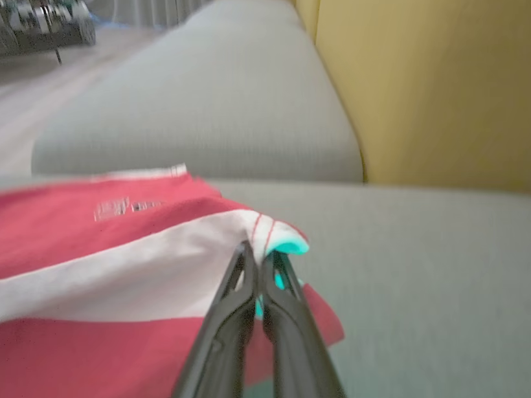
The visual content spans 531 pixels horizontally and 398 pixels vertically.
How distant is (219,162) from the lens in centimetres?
47.2

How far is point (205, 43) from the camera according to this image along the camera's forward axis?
2.957 ft

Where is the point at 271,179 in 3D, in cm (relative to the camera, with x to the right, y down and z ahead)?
(1.0, -2.8, 48.1)

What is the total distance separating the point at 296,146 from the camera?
485mm

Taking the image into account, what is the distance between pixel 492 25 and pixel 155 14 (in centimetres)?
322.0

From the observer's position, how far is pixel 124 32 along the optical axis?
264.6cm

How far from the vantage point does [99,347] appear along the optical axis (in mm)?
155

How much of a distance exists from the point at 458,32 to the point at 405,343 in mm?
316

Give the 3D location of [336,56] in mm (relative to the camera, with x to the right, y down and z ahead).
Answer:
(174, -348, 787)

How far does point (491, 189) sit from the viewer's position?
1.388 feet

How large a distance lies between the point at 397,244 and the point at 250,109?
358 mm

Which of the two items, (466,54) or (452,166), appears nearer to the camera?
(466,54)

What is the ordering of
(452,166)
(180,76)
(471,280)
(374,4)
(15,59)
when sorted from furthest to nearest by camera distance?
(15,59) → (180,76) → (374,4) → (452,166) → (471,280)

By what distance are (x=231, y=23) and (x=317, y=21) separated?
310 millimetres

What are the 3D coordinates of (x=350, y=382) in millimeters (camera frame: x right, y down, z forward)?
(46, 100, 178)

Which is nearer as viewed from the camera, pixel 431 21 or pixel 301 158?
pixel 431 21

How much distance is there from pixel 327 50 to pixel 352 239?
77.3 cm

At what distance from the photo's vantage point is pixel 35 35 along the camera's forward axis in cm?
206.2

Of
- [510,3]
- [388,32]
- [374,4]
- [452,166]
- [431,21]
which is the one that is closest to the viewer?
[510,3]

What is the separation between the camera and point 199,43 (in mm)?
901

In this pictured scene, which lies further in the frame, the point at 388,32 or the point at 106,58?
the point at 106,58

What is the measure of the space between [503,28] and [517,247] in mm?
211

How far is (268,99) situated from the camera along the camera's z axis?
579mm
